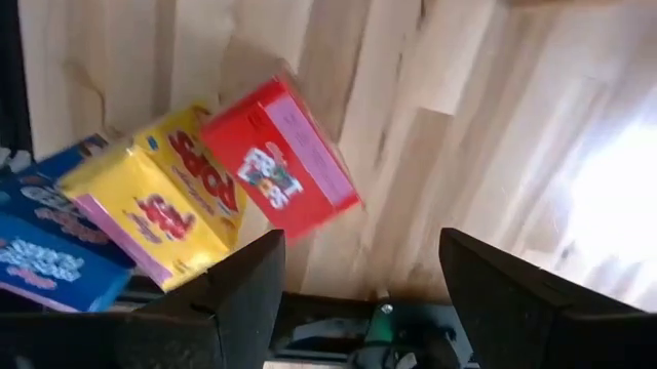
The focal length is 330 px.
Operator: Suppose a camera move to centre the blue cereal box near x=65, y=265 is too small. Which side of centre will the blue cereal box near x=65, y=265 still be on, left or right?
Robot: Left
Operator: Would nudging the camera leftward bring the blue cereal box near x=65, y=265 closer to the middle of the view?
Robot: Yes
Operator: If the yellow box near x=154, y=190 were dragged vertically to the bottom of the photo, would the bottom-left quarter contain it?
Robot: Yes
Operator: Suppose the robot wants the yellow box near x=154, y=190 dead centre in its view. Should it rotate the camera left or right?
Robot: Left
